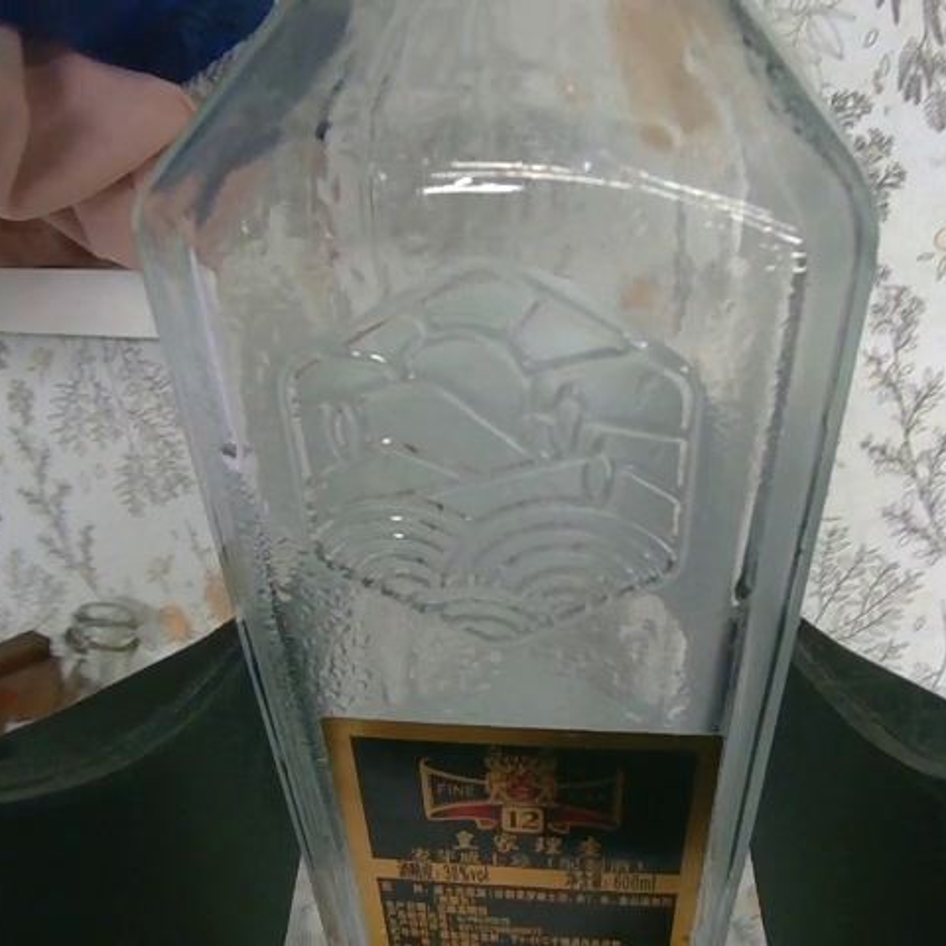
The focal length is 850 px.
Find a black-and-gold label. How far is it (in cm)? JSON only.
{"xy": [523, 828], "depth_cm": 9.2}
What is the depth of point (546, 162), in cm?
6.5
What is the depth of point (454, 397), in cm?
7.1
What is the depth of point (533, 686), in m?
0.08
